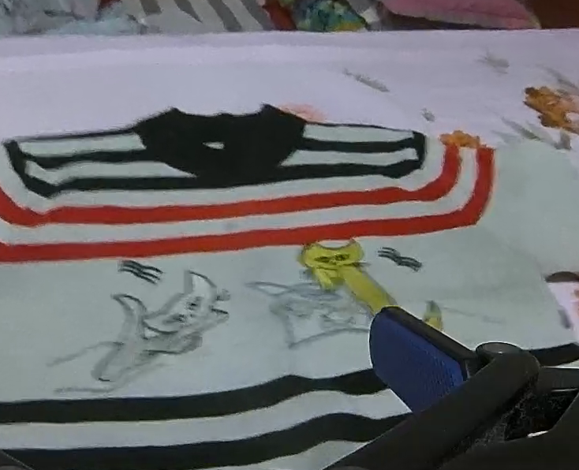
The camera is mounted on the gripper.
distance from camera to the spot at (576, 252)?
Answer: Roughly 46.0 centimeters.
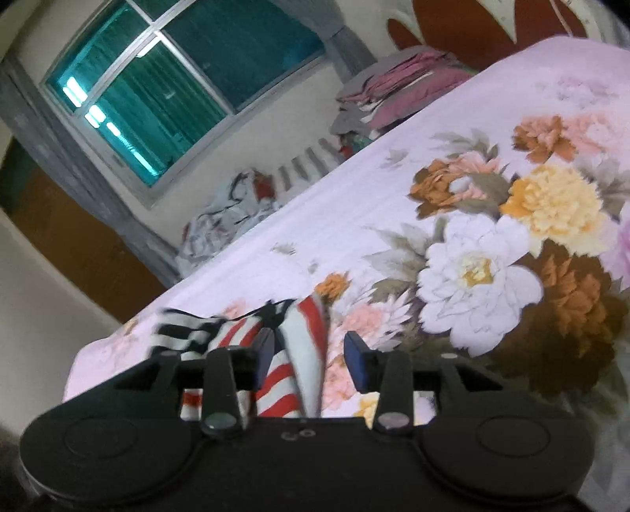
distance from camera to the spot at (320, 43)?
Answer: Roughly 145.9 centimeters.
